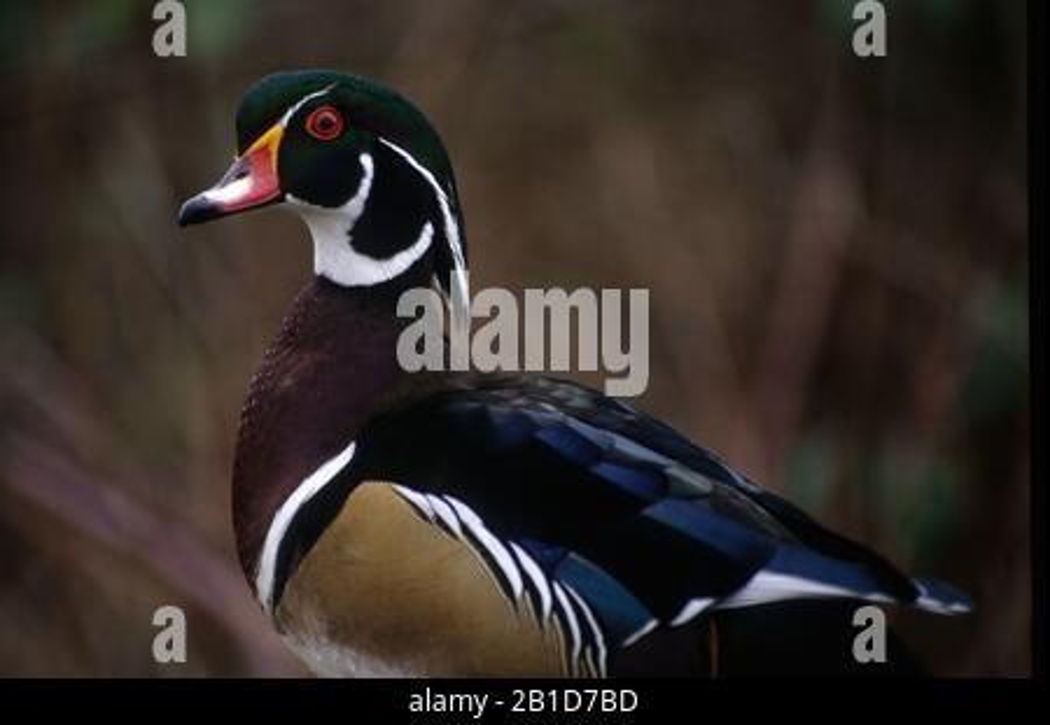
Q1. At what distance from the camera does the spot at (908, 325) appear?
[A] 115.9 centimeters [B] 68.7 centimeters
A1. [A] 115.9 centimeters

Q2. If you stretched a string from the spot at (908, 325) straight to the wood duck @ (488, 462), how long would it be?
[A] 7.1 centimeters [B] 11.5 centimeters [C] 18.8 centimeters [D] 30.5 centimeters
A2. [D] 30.5 centimeters

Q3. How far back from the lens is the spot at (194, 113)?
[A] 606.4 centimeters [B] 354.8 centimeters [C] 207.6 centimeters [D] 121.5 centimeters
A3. [D] 121.5 centimeters

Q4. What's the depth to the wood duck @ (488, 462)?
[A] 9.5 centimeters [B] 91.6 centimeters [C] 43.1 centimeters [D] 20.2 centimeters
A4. [B] 91.6 centimeters

